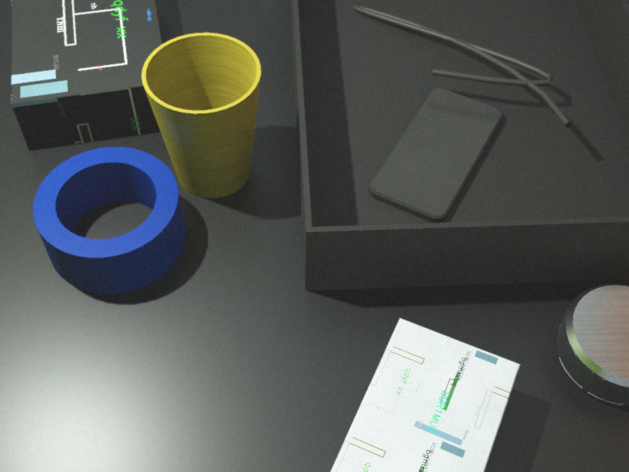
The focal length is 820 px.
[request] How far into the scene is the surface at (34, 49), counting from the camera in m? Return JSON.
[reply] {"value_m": 0.712}
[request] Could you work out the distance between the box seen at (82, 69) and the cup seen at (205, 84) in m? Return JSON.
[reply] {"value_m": 0.111}
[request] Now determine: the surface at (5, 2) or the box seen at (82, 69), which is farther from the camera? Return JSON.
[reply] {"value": "surface at (5, 2)"}
